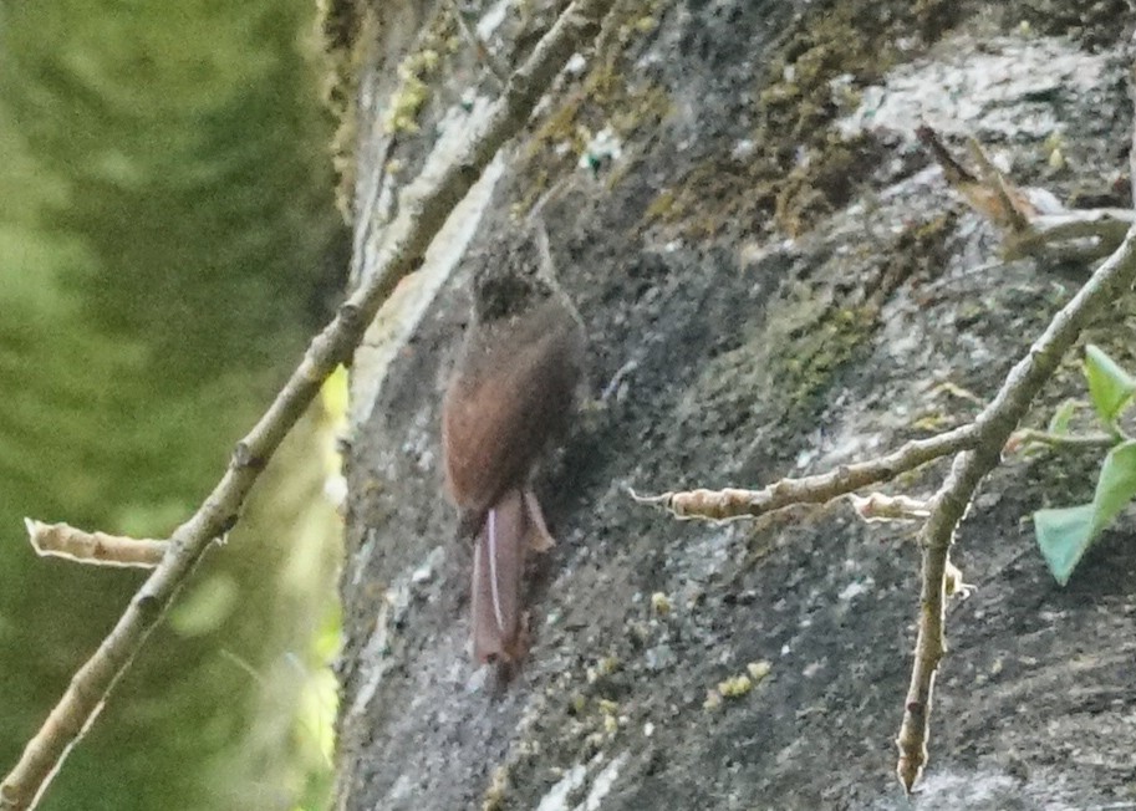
please estimate depth for the surface at column 650, row 314
A rough figure will do. -> Somewhere near 96 centimeters.
Which one is less deep in the scene, the surface at column 1081, row 254 or the brown bird @ column 509, row 428? -> The nearer one is the surface at column 1081, row 254.
is the camera less than 50 centimeters away from the surface at column 719, row 541 -> no
I'd like the distance from the camera to the surface at column 803, row 14. A rough figure will do. -> 98 centimeters.
If you stretched a string from the brown bird @ column 509, row 428 straight to the surface at column 803, row 14, how long would it be? A rough figure will do. -> Estimated: 24 centimeters.
Calculate the distance from the surface at column 719, row 541 to the surface at column 1081, row 254. A rough figure will do. -> About 19 centimeters apart.
